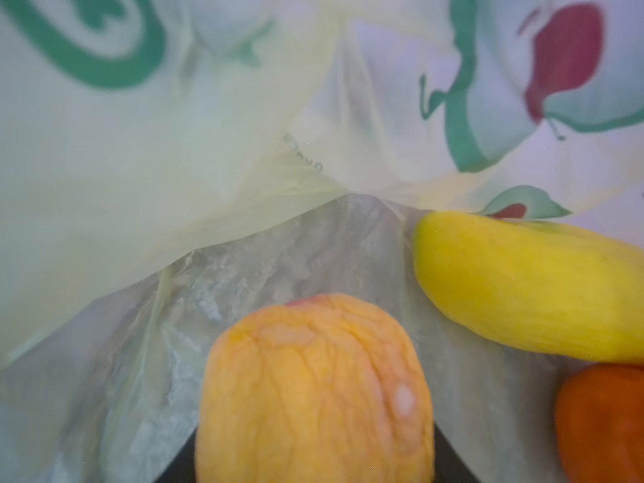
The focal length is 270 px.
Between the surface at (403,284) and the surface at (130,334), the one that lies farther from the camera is the surface at (403,284).
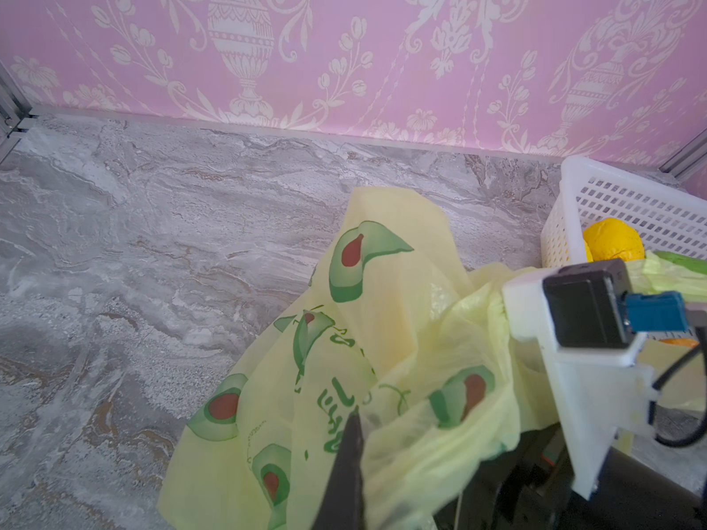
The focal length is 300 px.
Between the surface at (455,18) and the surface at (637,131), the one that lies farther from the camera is the surface at (637,131).
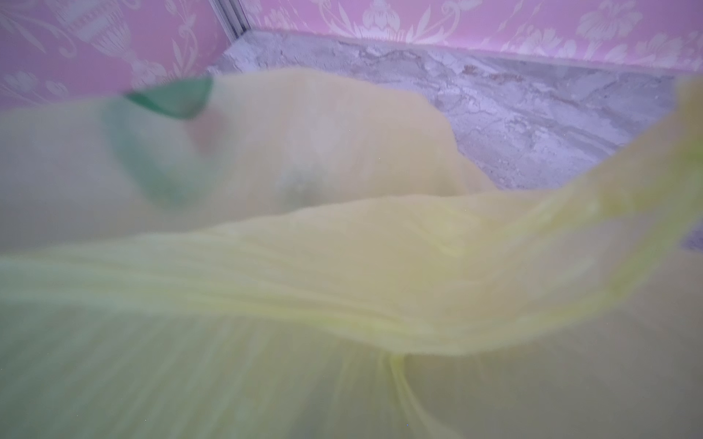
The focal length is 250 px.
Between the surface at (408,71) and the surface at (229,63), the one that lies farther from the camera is the surface at (229,63).
